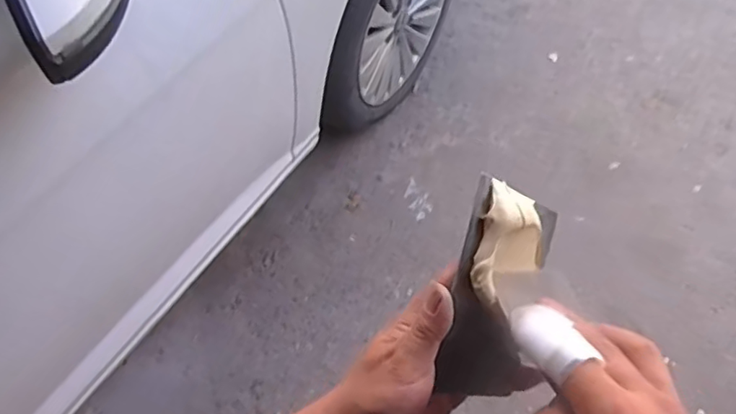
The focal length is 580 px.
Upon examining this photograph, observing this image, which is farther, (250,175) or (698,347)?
(698,347)

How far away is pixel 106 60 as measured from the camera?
2.530ft

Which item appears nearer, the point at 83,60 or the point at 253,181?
the point at 83,60

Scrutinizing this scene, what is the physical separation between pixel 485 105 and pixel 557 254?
52.5 centimetres

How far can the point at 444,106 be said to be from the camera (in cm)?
181.8

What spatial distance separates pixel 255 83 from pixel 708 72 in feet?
4.857

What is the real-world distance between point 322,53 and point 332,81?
0.105 m

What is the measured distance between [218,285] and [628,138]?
1243 millimetres

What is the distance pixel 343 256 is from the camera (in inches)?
61.56

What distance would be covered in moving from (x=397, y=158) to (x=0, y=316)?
1.130m

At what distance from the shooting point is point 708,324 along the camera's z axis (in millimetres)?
1478

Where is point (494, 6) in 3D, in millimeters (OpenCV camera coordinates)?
(428, -674, 2053)

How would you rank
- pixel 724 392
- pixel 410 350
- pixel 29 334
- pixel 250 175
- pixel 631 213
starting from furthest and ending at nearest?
pixel 631 213 > pixel 724 392 > pixel 250 175 > pixel 29 334 > pixel 410 350

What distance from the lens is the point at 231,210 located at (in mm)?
1245

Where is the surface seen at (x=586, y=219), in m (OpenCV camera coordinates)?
(0.597, 0.039, 1.612)

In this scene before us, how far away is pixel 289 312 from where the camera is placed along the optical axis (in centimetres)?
148.5

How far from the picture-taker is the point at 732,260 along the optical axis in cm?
156.1

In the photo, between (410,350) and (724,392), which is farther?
(724,392)

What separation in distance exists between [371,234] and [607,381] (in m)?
1.310

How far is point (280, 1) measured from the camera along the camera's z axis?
40.44 inches

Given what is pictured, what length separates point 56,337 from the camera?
3.140ft

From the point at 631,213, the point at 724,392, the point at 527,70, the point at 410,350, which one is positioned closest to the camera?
the point at 410,350

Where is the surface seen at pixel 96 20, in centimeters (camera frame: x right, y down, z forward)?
(-26.5, -18.0, 57.1)
